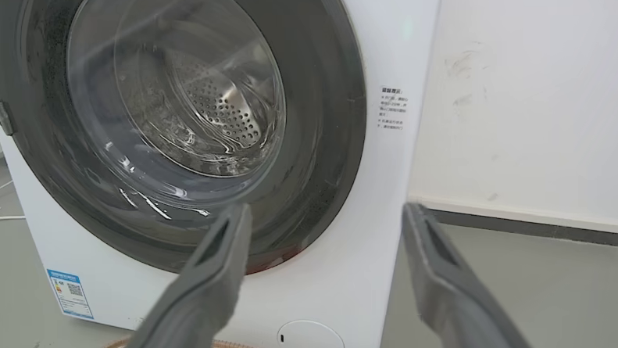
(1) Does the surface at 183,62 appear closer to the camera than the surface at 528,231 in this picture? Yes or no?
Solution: Yes.
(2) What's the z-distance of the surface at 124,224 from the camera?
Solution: 56.6 centimeters.
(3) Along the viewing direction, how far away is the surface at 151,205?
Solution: 56.8 centimeters.
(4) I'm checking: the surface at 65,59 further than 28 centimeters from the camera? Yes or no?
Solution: Yes.
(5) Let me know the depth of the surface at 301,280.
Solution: 57.6 centimeters.
